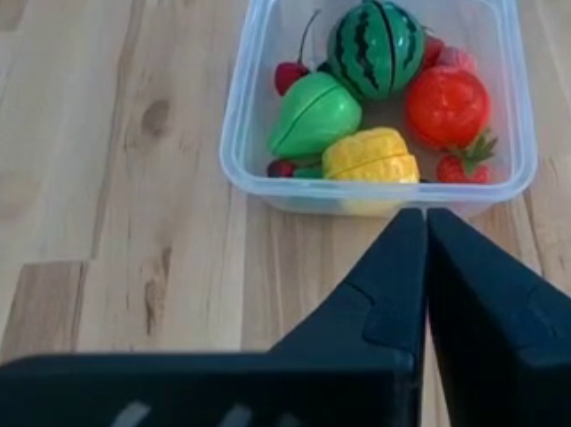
[request] If a pan meant to centre the red tomato seen at (x=445, y=98) went the wrong way, which edge of the view would the red tomato seen at (x=445, y=98) drift toward, right or left?
[reply] Right
[request] After flipping this image so top swaps with bottom, is the red tomato seen at (x=445, y=98) on the right or left?
[reply] Right
